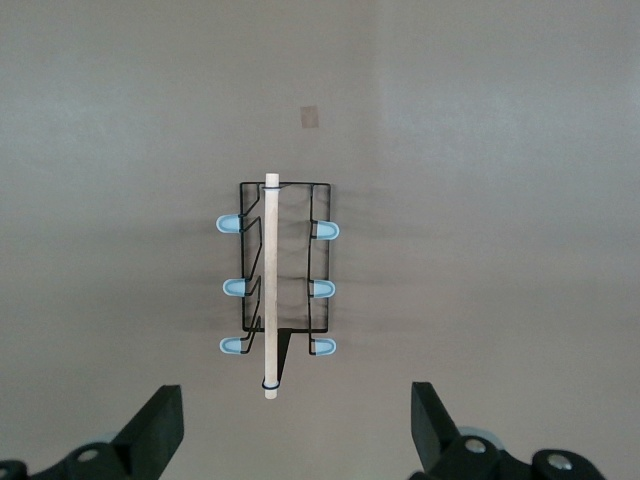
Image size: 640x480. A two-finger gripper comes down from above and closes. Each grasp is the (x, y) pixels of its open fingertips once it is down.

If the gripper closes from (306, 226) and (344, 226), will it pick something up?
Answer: Yes

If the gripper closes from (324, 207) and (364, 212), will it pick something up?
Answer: No

